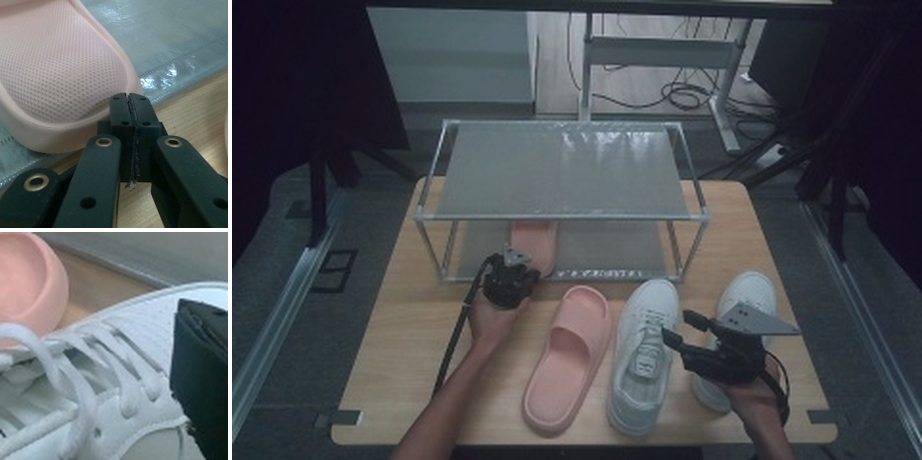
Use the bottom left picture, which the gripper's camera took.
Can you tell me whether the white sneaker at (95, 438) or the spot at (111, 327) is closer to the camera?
white sneaker at (95, 438)

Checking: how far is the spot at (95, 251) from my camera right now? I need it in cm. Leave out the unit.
33.3

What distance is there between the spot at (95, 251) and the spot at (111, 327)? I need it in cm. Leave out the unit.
15.5

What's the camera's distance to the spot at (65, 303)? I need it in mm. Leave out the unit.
274

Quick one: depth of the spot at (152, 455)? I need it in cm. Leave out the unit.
16.7

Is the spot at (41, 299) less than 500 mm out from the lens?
Yes

